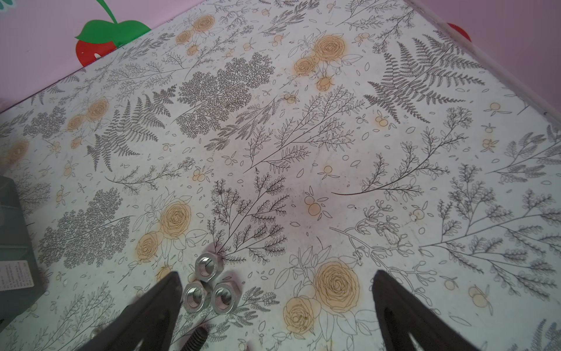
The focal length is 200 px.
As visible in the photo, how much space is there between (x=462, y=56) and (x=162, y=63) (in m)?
0.417

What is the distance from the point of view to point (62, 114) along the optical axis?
33.0 centimetres

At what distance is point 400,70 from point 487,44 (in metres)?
0.145

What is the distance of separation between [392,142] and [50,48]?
581 millimetres

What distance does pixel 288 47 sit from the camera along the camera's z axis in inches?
11.08

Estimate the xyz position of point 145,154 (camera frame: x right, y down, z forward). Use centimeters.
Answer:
(-18.0, -2.2, 26.8)

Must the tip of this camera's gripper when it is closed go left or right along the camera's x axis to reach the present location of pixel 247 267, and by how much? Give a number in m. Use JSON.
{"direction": "left", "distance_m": 0.030}

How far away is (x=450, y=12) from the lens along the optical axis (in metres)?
0.286

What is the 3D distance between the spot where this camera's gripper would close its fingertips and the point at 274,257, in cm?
10.3

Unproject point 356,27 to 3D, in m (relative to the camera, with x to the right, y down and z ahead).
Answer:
(0.109, -0.185, 0.270)

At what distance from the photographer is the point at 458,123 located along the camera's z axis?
20.2 centimetres

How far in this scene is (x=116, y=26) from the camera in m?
0.366

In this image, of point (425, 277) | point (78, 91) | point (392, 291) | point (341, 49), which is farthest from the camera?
point (78, 91)

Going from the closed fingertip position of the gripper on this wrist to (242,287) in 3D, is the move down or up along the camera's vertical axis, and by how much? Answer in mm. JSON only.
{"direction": "down", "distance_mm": 54}

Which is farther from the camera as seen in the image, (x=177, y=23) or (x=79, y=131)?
(x=177, y=23)

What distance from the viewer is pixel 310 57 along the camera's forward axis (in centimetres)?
26.8

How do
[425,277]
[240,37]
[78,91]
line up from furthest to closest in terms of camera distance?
[78,91] → [240,37] → [425,277]

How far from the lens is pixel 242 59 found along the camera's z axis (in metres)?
0.291

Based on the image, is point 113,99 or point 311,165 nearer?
point 311,165

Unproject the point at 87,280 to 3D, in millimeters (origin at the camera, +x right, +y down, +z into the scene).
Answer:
(-217, 116, 225)

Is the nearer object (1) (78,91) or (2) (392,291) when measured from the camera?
(2) (392,291)

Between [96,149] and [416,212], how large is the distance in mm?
417

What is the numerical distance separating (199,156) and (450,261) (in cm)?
27.5

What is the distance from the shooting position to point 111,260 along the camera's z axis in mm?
228

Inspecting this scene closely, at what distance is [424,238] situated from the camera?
176 mm

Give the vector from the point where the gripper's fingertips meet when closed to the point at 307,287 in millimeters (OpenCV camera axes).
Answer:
(27, 48, 86)

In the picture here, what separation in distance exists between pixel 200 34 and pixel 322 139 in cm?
27.6
